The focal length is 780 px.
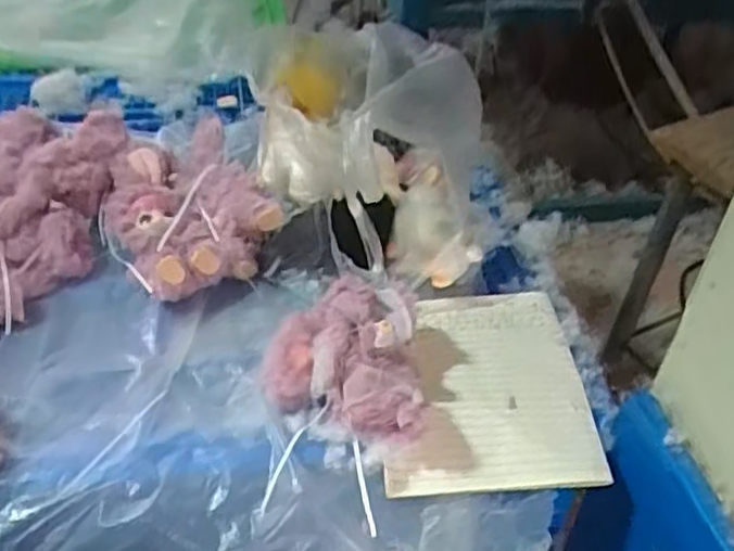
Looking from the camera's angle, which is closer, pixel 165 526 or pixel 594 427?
pixel 165 526

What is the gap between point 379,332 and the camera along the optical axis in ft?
1.869

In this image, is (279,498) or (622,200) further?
(622,200)

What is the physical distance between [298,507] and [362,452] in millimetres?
60

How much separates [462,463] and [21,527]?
313mm

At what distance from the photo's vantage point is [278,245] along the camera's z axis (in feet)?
2.377

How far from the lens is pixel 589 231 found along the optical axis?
170.5cm

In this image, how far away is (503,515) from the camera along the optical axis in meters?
0.581

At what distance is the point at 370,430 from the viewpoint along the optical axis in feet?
1.882

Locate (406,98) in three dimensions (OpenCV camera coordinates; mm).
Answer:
(37, -166, 729)

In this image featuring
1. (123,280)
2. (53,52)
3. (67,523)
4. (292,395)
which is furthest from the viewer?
(53,52)

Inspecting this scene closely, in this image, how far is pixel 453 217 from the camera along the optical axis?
694 mm

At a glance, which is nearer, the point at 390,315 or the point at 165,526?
the point at 165,526

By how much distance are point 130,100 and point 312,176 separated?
1.223 ft

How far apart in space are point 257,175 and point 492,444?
0.344 m

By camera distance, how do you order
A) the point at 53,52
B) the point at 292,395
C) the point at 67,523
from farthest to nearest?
the point at 53,52 > the point at 292,395 > the point at 67,523

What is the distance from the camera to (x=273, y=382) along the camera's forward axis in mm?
594

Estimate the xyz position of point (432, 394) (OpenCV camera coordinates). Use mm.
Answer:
(52, 94, 616)

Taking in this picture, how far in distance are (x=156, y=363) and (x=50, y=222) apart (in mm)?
168

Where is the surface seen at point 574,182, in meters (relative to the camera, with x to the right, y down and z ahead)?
(0.457, -0.204, 1.708)

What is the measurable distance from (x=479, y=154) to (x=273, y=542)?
1.610 feet

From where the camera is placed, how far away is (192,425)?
0.581 meters

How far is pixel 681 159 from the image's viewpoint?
1043 millimetres
